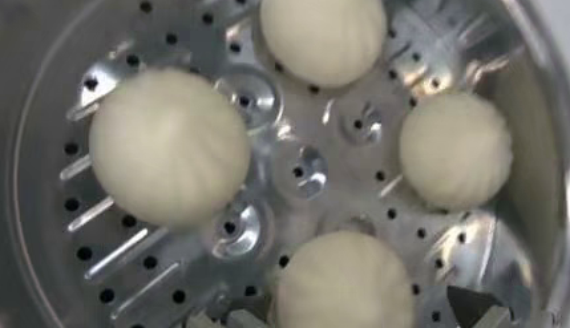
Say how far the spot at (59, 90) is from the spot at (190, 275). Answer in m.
Just about 0.114 m.

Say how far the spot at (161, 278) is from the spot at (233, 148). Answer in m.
Just about 0.079 m.

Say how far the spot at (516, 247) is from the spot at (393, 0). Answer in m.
Just about 0.181 m.

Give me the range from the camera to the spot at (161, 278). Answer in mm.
233 mm or so.

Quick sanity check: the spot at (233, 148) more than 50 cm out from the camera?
Nope.

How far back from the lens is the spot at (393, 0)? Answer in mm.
About 296 mm.

